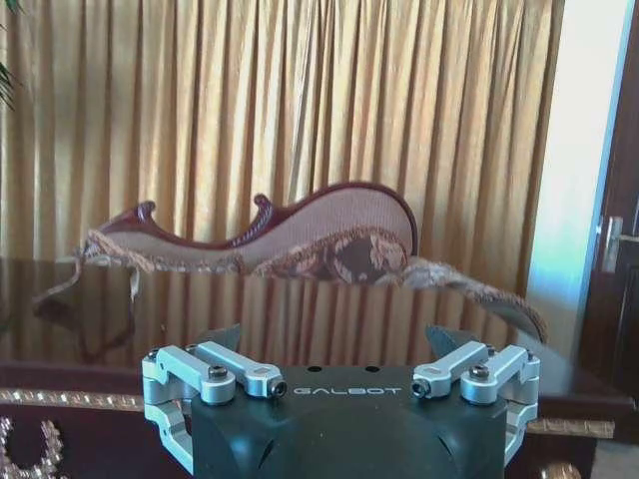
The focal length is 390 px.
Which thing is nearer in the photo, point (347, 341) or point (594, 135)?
point (347, 341)

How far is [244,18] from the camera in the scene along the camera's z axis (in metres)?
2.353

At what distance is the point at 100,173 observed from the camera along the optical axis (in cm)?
242.1

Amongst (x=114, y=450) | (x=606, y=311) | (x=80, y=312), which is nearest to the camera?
(x=114, y=450)

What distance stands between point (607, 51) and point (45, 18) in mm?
2983

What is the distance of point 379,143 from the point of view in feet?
8.253

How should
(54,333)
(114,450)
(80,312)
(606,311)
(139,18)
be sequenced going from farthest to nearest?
(139,18), (606,311), (80,312), (54,333), (114,450)

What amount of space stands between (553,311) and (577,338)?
0.217m

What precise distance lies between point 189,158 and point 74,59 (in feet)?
2.887

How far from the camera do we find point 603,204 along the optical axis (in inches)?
66.09

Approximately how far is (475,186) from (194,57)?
1.945 metres

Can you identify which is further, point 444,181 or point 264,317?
point 444,181

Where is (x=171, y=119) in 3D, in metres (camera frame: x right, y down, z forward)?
(-0.888, -0.755, 2.396)

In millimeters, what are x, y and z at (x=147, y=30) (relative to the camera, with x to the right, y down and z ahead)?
(-1010, -1271, 2325)

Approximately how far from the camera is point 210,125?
239.8cm

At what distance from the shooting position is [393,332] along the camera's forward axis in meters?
0.532

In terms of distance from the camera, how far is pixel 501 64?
97.98 inches

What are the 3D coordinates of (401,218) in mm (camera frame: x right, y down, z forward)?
(435, -118, 1960)

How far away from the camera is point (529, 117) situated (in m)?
2.513

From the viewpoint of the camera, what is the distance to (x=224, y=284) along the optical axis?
26.50 inches

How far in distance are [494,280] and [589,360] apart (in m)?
0.922

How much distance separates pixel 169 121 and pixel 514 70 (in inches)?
87.52
